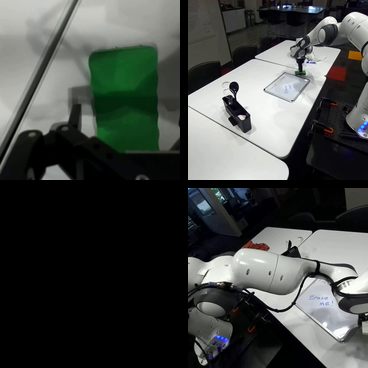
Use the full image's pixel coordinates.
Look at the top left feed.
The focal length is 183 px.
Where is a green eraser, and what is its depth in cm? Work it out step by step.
Location: (126, 75)
Opposite edges: (93, 100), (157, 97)
Apparent size = sqrt((157 - 93)^2 + (100 - 97)^2) = 64 px
Real size: about 5.7 cm
Distance = focal length * real size / apparent size = 183 * 5.7 / 64 = 16.3 cm
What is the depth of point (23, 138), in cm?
10.4
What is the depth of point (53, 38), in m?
0.17
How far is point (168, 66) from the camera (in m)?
0.17
